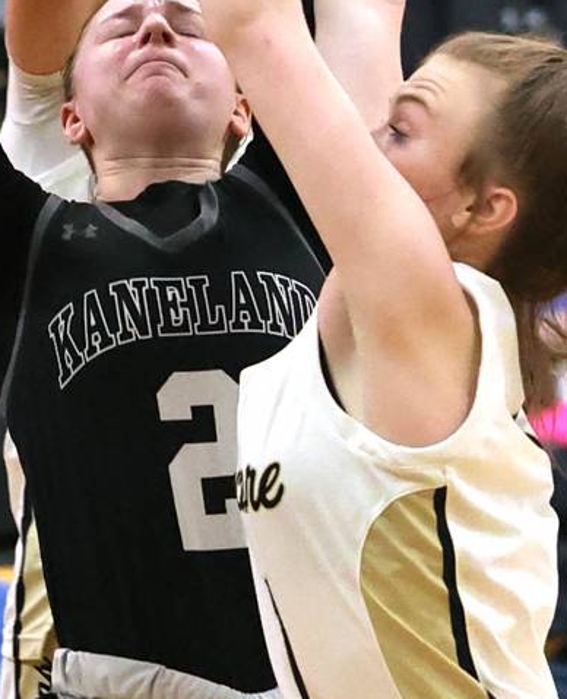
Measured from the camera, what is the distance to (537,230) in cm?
520

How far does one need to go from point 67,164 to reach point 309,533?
148cm

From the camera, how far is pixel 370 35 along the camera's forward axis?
19.0ft

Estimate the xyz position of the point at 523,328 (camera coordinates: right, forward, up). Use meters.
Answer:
(0.26, 5.24, 0.02)

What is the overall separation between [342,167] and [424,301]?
0.55 ft

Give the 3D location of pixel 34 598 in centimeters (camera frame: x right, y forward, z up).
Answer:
(-30, 578, -30)

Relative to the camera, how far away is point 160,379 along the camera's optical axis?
5.45m

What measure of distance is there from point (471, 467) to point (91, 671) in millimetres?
691

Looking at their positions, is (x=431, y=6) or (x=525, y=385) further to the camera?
(x=431, y=6)

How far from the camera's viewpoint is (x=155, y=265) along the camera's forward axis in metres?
5.52

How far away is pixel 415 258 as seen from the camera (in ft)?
15.7

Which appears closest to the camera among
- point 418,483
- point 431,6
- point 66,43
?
point 418,483

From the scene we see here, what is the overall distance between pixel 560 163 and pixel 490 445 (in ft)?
1.23

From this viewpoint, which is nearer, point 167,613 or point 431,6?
point 167,613

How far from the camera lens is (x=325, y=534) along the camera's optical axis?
4.92 meters

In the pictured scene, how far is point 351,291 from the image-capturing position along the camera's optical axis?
4781 mm

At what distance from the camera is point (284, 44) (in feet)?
15.8

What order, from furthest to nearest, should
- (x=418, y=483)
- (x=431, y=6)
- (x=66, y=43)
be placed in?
1. (x=431, y=6)
2. (x=66, y=43)
3. (x=418, y=483)

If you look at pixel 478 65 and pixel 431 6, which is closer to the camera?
pixel 478 65

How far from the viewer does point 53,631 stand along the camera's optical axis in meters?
5.70

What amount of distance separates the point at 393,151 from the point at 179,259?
0.47 m

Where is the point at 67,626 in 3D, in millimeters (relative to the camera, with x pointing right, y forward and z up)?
(-243, 5495, -312)

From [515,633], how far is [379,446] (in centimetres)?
30
